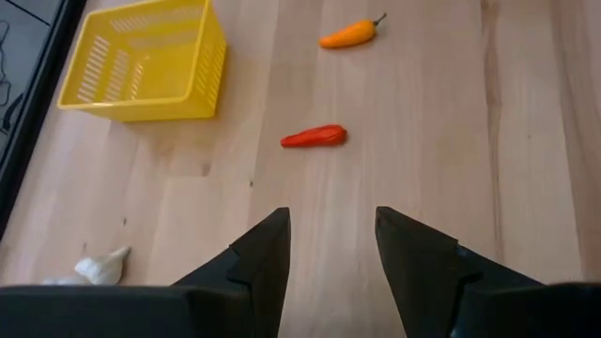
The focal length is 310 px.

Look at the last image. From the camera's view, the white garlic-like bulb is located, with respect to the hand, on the left.
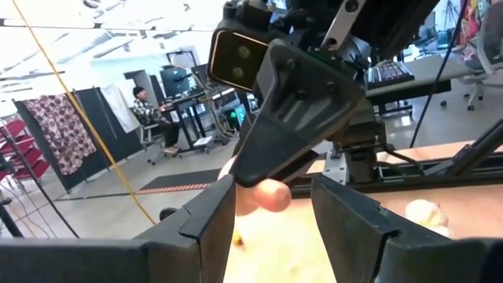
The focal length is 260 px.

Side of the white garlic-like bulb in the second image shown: right.
